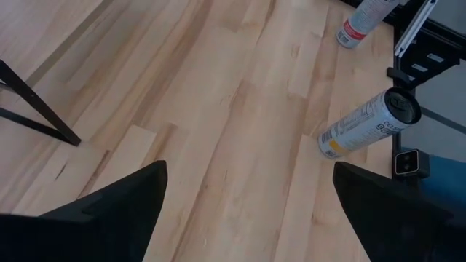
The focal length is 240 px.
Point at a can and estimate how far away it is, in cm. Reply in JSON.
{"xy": [389, 113], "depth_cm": 29.4}
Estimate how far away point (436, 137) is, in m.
1.688
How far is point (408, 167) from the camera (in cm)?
42.0
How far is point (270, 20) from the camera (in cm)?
53.0
